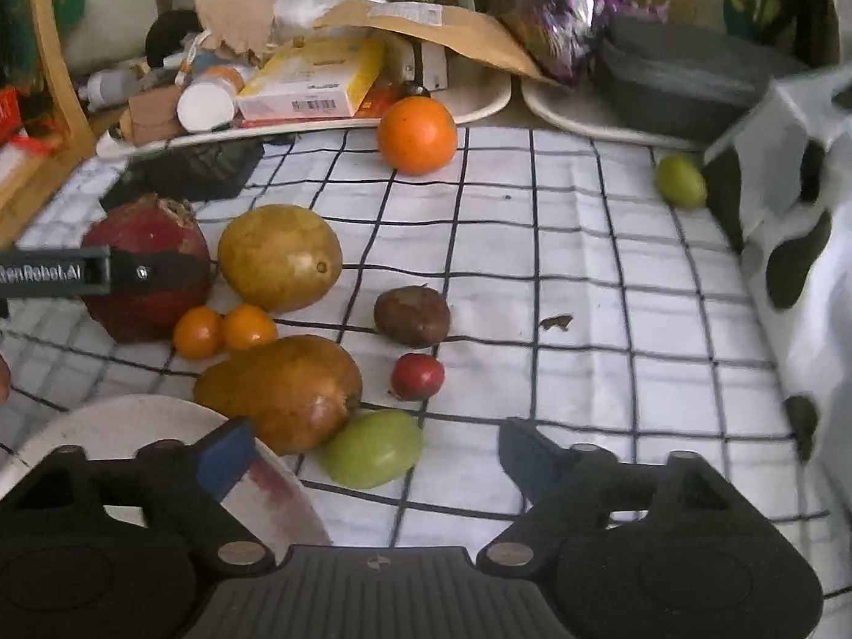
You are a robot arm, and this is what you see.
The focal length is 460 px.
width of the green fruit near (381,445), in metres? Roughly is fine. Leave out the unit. 0.03
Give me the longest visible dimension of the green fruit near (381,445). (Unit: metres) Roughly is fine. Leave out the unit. 0.04
